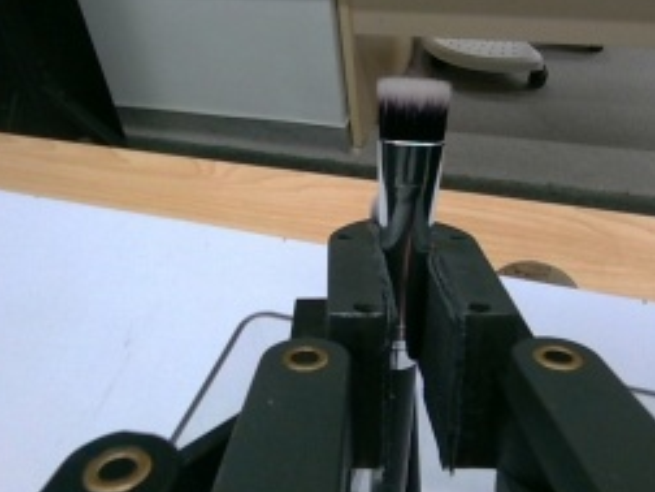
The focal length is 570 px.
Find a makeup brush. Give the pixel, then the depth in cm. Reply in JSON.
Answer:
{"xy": [409, 157], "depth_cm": 9.2}

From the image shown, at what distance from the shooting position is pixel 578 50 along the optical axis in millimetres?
1869

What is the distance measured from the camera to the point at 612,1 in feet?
3.67

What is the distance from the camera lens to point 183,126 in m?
1.71

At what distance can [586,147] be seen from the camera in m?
1.45

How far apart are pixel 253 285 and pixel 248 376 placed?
62 mm

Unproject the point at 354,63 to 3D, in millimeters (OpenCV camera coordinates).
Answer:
(70, -458, 1410)

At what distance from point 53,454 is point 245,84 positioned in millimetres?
1393

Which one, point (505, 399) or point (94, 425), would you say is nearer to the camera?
point (505, 399)

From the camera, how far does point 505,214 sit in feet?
1.22

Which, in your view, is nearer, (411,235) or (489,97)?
(411,235)

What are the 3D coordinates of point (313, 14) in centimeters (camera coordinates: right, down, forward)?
(-3.3, -55.5, 134.1)

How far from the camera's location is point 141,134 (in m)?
1.72

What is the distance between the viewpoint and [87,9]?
5.089 ft

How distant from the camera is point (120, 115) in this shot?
176.0 cm

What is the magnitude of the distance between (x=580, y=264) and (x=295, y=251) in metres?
0.17

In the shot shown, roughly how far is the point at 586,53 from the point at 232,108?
1194 mm

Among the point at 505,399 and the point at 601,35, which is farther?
the point at 601,35
